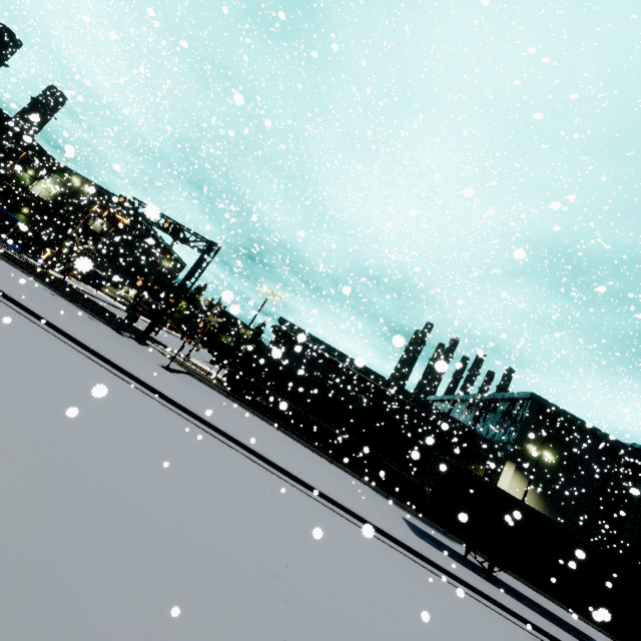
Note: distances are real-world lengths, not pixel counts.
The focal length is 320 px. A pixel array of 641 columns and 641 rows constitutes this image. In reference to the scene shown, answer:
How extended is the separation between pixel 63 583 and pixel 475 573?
16590 millimetres

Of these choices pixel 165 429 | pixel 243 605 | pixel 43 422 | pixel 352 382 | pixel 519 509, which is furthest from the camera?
pixel 352 382

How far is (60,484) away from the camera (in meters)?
4.71

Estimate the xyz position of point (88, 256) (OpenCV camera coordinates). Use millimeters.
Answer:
(-25230, -6921, 34875)

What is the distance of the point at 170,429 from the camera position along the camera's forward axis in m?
9.84

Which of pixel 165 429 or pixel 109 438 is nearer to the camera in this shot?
pixel 109 438

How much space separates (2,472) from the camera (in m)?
4.29

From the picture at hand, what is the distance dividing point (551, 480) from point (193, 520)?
40471 mm

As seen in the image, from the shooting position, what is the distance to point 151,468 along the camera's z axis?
267 inches

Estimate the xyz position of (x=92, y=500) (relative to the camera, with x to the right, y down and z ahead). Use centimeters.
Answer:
(-340, 269, 479)

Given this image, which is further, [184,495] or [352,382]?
[352,382]

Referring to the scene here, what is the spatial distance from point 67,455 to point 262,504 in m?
4.77

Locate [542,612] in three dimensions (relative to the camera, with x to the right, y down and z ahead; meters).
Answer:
(9.98, 13.14, 14.42)

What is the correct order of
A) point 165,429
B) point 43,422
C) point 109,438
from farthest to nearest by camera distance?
point 165,429, point 109,438, point 43,422

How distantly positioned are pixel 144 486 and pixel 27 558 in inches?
106

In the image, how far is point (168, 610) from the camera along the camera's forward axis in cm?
375

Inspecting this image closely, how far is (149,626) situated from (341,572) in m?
5.12

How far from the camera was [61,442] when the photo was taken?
5.75 m

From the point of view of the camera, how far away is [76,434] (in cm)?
631

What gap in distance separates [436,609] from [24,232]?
5705 centimetres

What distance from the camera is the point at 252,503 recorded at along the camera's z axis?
809cm

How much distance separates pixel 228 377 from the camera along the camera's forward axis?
2778cm

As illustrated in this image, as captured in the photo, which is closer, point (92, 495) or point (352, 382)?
point (92, 495)
